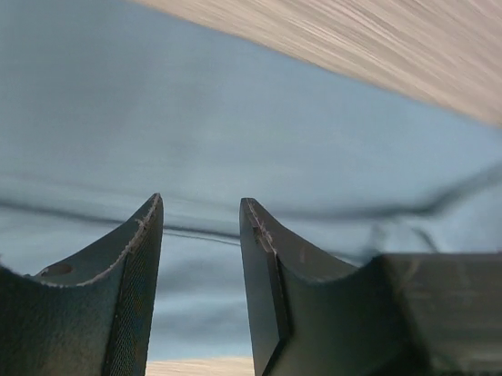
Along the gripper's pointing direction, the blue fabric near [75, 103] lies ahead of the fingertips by 8.4 cm.
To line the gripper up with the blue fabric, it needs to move 7.9 cm to the left.
